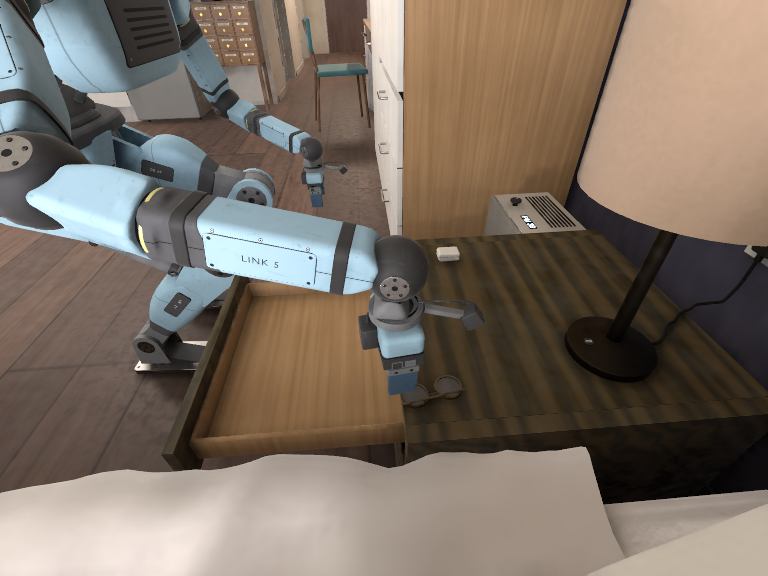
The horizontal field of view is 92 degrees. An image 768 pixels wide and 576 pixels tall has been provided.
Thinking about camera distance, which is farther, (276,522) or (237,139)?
(237,139)

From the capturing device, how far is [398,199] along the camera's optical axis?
1257mm

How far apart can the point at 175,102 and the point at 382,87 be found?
289.8 cm

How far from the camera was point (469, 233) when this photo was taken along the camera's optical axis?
1359 millimetres

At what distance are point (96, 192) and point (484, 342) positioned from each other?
22.89 inches

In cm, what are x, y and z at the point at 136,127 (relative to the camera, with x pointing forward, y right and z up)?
(354.0, -237.6, 154.1)

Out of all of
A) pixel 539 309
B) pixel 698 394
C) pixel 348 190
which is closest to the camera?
pixel 698 394

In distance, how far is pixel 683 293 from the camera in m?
0.858

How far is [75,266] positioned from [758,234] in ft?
7.262

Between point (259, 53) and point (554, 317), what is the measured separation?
4.152 m

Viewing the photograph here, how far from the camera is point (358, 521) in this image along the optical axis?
28.5 cm

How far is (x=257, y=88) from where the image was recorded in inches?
160.78

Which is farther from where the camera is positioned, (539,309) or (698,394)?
(539,309)

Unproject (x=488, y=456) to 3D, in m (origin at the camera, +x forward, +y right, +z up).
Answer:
(0.362, 0.103, -0.165)

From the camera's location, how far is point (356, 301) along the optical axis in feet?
2.956

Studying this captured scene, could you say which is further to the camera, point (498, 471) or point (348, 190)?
point (348, 190)

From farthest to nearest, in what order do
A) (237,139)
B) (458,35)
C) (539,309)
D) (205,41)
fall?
(237,139) → (205,41) → (458,35) → (539,309)

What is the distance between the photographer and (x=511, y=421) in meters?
0.535

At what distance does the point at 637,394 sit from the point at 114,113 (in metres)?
1.349

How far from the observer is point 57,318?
1.408 metres

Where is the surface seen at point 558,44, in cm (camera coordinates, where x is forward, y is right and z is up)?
(100.7, 47.7, 66.5)

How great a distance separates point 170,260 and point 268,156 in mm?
2672

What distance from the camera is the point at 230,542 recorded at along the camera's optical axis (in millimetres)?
268
